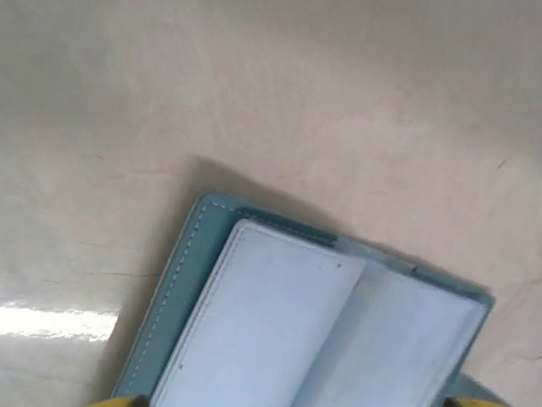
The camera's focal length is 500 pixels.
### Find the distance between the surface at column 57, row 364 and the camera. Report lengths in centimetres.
16.0 centimetres

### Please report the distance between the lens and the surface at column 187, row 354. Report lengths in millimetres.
163 millimetres

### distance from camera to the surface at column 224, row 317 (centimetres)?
16.5 centimetres

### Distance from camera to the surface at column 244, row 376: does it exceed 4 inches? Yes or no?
yes

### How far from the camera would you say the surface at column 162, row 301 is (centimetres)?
16.0 centimetres

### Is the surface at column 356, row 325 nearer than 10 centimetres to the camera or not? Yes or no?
no

